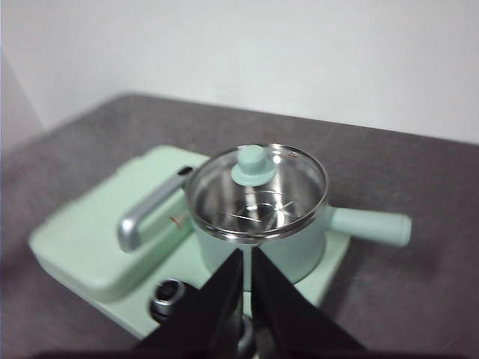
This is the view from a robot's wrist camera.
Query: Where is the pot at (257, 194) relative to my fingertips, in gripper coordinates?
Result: right by 14 mm; down by 101 mm; forward by 284 mm
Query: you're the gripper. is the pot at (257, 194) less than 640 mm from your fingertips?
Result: yes
